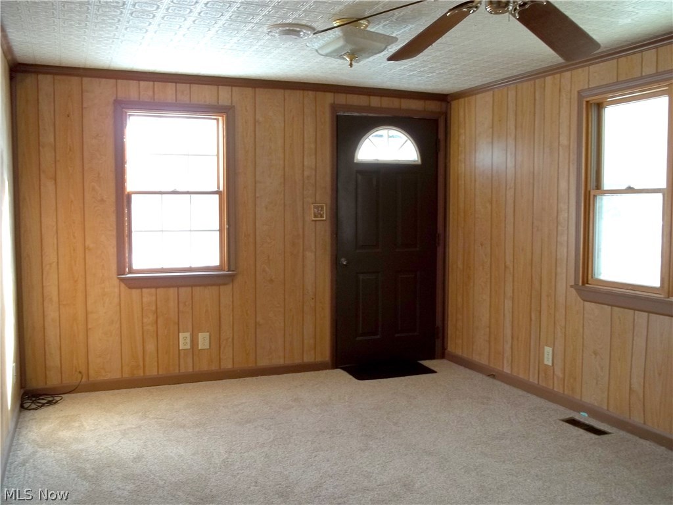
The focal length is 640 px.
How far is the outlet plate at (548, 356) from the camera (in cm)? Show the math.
Edge pixels: (548, 346), (548, 365)
Actual size ~ 13.3 cm
Size in pixels = 365 - 346 = 19 px
Depth = focal length * actual size / size in pixels = 640 * 13.3 / 19 = 448.0 cm
